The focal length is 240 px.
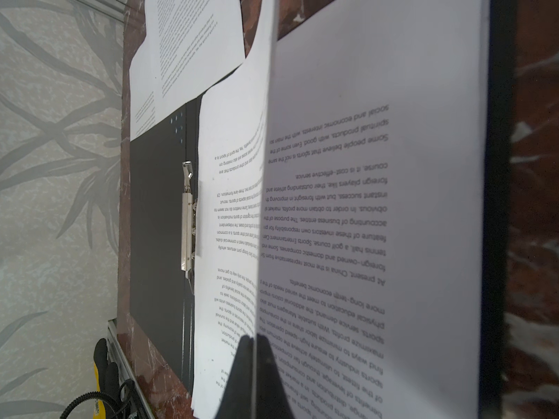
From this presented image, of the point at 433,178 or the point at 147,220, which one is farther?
the point at 147,220

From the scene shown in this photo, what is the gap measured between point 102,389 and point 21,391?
18.7cm

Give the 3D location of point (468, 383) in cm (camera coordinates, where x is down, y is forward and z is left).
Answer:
(6.1, 9.8, -7.0)

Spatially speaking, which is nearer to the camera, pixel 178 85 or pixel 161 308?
pixel 178 85

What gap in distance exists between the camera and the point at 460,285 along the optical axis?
0.100m

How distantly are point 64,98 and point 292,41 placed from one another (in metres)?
0.597

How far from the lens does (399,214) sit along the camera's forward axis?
0.375 ft

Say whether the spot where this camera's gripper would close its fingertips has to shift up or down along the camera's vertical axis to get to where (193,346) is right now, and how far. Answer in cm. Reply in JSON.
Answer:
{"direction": "down", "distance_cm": 8.8}

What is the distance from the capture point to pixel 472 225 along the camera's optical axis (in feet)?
0.322

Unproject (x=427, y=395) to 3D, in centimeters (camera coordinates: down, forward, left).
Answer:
(7.3, 10.6, -6.0)

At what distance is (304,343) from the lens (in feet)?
0.483

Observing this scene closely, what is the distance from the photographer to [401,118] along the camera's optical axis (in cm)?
11.4

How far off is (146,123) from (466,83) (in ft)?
1.340

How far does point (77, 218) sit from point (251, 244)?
0.560 m

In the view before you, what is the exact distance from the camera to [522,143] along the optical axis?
92 millimetres

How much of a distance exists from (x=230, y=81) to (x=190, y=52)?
10.4 cm

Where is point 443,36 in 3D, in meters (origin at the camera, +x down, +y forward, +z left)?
(-0.065, 0.105, -0.065)

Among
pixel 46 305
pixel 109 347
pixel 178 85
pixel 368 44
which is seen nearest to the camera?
pixel 368 44

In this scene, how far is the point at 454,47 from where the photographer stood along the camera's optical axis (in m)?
0.102

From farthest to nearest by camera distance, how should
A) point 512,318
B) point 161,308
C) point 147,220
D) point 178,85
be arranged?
point 147,220
point 161,308
point 178,85
point 512,318

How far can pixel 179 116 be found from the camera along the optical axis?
0.904ft

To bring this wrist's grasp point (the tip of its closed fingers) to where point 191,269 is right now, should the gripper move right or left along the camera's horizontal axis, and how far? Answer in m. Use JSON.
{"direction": "left", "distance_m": 0.081}

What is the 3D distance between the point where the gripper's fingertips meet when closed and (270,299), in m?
0.075

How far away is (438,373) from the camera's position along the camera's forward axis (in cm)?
10.4

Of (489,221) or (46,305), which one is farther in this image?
(46,305)

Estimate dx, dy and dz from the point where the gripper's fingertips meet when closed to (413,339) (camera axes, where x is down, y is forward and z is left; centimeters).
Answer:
(0.1, 1.7, -7.0)

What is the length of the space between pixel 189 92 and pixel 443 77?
0.242 meters
